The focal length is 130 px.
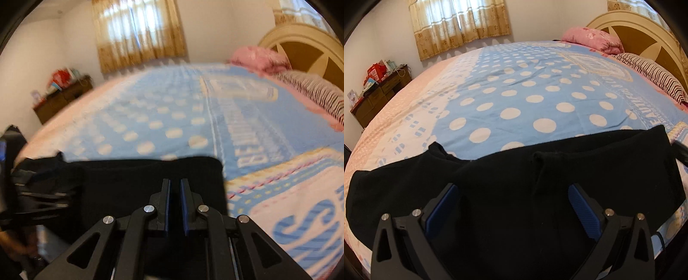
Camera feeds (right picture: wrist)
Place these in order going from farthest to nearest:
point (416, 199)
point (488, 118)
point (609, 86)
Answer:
point (609, 86)
point (488, 118)
point (416, 199)

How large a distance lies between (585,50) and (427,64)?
2238mm

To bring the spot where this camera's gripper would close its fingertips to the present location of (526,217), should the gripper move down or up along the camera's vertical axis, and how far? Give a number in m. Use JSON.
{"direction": "down", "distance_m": 0.020}

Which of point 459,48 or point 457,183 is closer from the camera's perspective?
point 457,183

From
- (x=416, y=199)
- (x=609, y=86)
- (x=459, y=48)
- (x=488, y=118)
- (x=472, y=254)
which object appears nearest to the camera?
(x=472, y=254)

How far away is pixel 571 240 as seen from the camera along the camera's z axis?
2.95 inches

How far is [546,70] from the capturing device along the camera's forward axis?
1.007 feet

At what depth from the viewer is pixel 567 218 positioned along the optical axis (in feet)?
0.28

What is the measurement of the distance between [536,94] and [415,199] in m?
0.24

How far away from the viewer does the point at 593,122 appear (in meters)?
0.16

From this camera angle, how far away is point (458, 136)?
0.17m

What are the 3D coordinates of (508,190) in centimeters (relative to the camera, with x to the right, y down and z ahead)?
(-0.3, 3.6, 10.3)

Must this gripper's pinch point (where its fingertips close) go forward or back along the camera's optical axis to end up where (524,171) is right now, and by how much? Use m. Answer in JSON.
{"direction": "back", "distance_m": 0.020}

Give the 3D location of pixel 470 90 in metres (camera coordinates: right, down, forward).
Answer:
(-0.094, -0.131, 0.274)

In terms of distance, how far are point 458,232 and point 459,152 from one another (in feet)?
0.32

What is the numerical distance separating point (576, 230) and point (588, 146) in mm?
83

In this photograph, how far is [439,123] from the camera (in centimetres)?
20.6

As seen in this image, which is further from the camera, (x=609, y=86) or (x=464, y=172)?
(x=609, y=86)

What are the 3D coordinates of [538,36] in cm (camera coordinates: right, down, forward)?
(42.0, -174.5, 148.2)

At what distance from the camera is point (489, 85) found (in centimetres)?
27.6

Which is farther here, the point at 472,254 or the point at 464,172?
the point at 464,172

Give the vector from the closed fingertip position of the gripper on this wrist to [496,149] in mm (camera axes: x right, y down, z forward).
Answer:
(-17, -32, 20)

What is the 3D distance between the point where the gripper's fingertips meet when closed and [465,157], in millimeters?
63

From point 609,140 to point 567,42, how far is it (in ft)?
4.20

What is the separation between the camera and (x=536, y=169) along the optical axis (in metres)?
0.11

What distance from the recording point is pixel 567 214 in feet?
0.29

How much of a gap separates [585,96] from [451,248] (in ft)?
0.95
